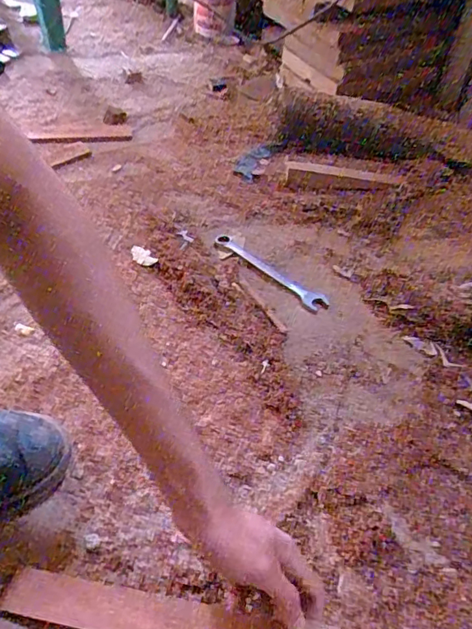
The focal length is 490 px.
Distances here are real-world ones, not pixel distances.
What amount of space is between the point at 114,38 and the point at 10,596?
3.783 feet

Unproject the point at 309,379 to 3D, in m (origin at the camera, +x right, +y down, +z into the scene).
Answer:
(0.089, 0.079, 0.588)

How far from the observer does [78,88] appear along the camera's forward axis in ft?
3.318

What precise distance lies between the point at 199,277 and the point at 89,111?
1.613 ft

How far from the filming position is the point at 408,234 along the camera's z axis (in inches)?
30.26

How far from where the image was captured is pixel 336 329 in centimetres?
63.8

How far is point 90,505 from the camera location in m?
0.482

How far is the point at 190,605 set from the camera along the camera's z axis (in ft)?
1.361

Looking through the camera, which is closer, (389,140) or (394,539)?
(394,539)

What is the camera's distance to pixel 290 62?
1000 millimetres

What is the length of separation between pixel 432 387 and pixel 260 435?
0.731ft

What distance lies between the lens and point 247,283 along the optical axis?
0.674 metres

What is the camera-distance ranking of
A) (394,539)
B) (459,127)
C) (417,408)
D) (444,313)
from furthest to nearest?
1. (459,127)
2. (444,313)
3. (417,408)
4. (394,539)

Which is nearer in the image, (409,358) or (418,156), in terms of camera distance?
(409,358)

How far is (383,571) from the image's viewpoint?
0.453m

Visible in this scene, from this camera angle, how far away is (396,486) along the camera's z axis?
1.640 ft

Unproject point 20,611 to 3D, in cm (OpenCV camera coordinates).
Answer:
(-18.2, 25.1, 41.2)

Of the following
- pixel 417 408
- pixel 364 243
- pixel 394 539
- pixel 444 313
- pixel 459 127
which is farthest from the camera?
pixel 459 127

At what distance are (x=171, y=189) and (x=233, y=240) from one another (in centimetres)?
15.7

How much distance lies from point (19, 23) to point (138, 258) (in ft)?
2.755

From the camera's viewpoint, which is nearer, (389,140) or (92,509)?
(92,509)

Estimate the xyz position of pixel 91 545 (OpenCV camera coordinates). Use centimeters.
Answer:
(-13.6, 21.7, 45.7)

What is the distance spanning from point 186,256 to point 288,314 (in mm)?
167
